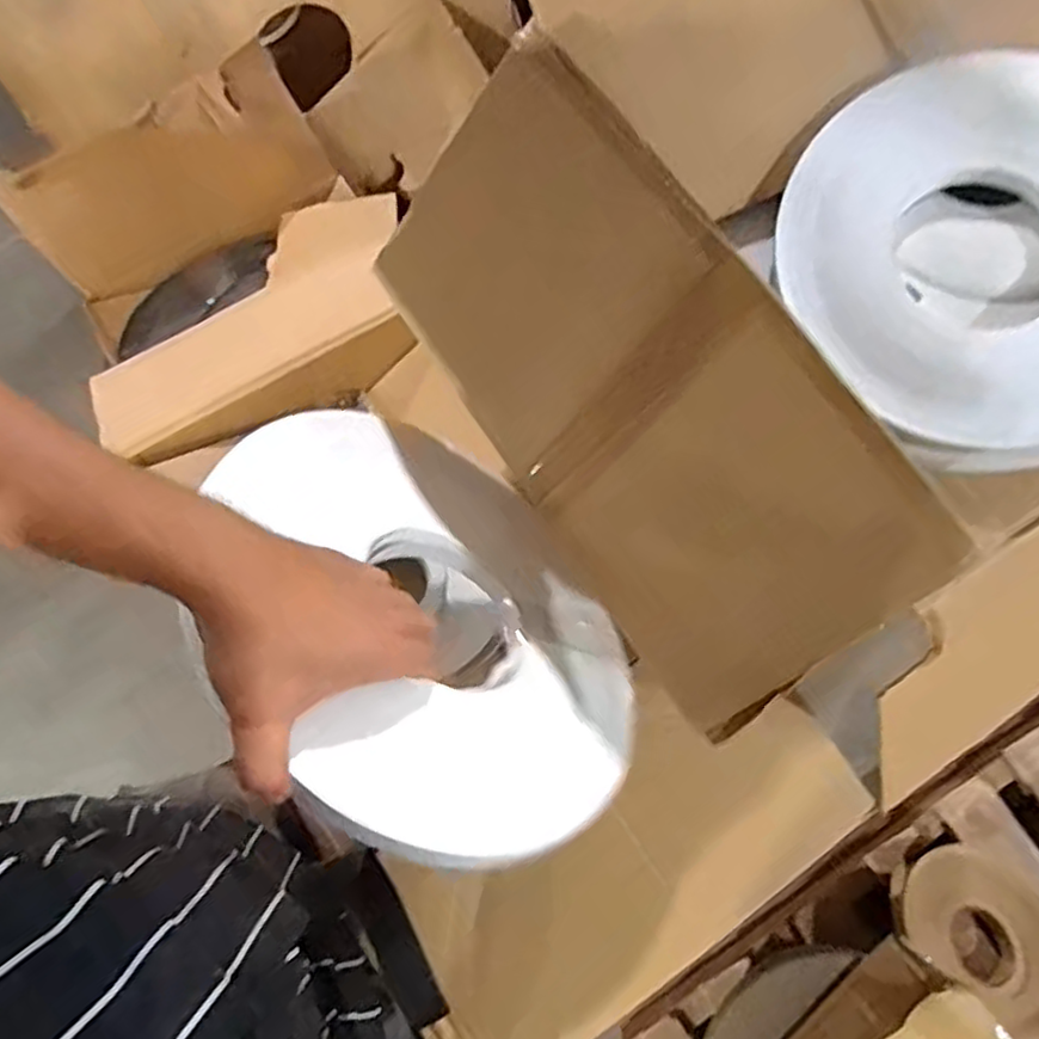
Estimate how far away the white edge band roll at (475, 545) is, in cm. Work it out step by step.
Endpoints: (345, 408), (493, 871)
Real span ≈ 35.5 cm
Span in the image = sqrt((493 - 345)^2 + (871 - 408)^2) = 486 px
Focal length ≈ 770 px
Distance = focal length * real span / span in the image = 770 * 35.5 / 486 = 56.2 cm
